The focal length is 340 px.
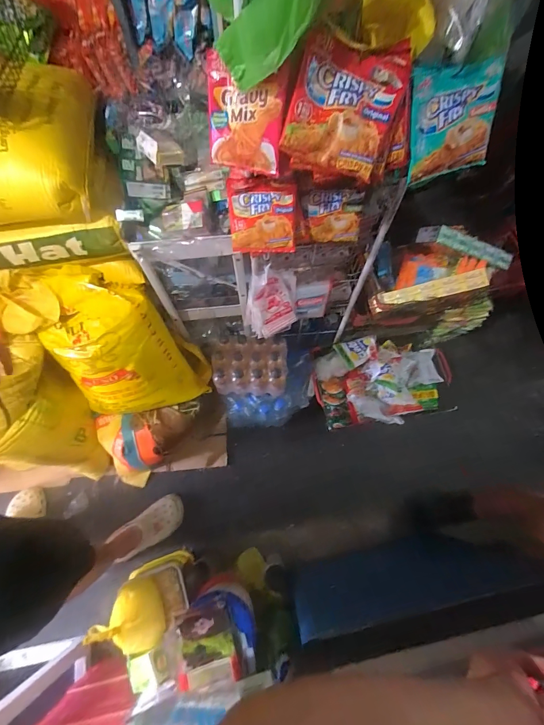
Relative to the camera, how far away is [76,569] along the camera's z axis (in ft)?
2.294

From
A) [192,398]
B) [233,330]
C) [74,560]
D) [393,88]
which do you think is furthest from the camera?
[233,330]

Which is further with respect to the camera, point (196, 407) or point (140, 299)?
point (196, 407)

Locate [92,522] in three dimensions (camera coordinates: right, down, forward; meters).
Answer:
(-0.689, 0.616, 1.305)

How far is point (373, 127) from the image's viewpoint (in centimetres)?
45.2

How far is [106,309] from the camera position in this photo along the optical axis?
2.762 ft

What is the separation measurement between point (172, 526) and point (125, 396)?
53.6 centimetres

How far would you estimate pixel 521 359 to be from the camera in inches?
55.48

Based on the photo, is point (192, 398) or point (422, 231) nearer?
point (422, 231)

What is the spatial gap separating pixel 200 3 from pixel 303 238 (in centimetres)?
61.4

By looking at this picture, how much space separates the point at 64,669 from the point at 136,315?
1062 millimetres

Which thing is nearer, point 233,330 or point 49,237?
point 49,237

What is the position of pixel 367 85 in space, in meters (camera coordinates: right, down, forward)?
(0.123, -0.359, 0.440)

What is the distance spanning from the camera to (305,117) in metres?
0.442

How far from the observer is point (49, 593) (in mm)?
663

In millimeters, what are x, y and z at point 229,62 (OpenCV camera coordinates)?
(-51, -365, 412)

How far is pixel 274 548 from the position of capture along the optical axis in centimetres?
126.6

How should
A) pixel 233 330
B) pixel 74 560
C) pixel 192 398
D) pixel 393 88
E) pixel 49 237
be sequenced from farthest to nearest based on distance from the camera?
pixel 233 330
pixel 192 398
pixel 49 237
pixel 74 560
pixel 393 88

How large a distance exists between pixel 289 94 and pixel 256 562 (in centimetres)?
125.9

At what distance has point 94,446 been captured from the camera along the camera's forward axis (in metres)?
1.189

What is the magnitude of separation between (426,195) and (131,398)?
3.837ft

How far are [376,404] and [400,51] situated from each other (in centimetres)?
96.5

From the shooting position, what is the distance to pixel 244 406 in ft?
4.032
